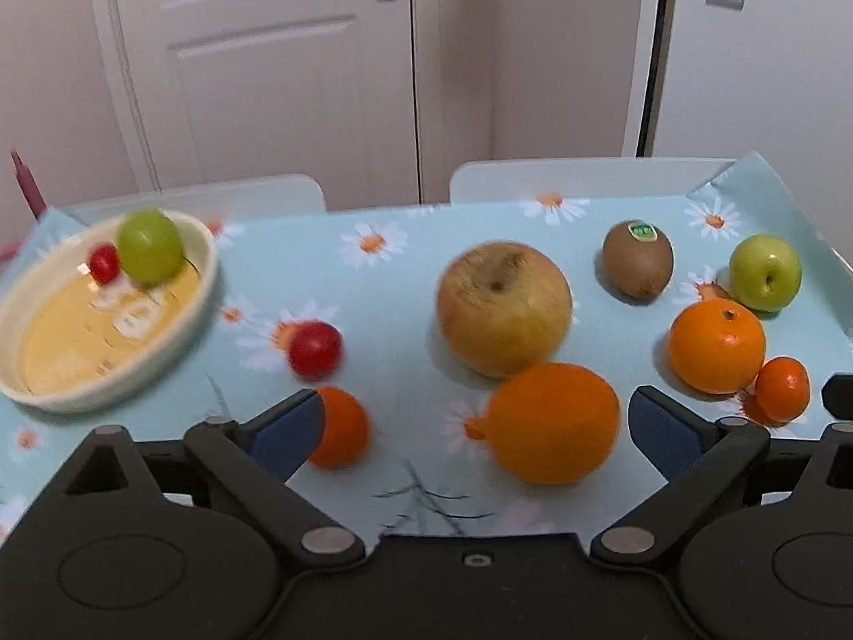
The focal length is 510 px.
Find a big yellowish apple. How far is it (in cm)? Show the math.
Location: (504, 308)
Endpoints: (440, 334), (566, 279)
Size in the image = √((566 − 440)² + (334 − 279)²) = 137 px
Real size ≈ 6.9 cm
Depth = focal length × real size ÷ size in the image = 510 × 6.9 ÷ 137 = 25.7 cm
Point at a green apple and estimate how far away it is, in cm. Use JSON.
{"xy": [766, 272], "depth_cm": 29.5}
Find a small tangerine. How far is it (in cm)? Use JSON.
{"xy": [346, 427], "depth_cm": 21.8}
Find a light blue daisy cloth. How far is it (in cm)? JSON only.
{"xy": [404, 244], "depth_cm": 37.1}
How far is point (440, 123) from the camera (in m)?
1.259
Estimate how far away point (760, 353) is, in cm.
24.6
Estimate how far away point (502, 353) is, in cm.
24.3
